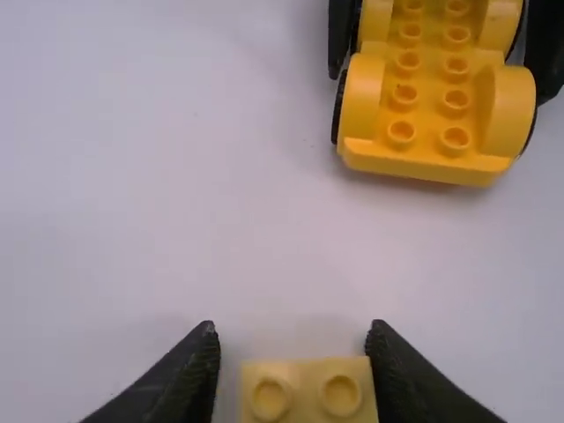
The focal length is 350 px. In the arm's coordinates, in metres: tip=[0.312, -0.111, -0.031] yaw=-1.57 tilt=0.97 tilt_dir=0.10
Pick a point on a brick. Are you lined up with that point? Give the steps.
Brick: at (308, 391)
Where the gripper would land if it went straight down: (296, 345)
Gap right in the image ≈ 0.005 m
Gap up in the image ≈ -0.013 m
Image right, in the arm's axes = (cos(yaw), sin(yaw)) = (cos(-1.57), sin(-1.57)) = (0.001, -1.000)
Image up, in the arm's axes = (-sin(yaw), cos(yaw)) = (1.000, 0.001)
Move = gap right × image right + gap up × image up = 0.005 × (0.001, -1.000) + (-0.013) × (1.000, 0.001) = (-0.013, -0.005) m
Target = tip + move = (0.312, -0.111) + (-0.013, -0.005) = (0.299, -0.116) m
Length of the move = √((-0.013)² + (-0.005)²) = 0.014 m
Lined up (within 0.02 m)? 0.014 < 0.02, so yes
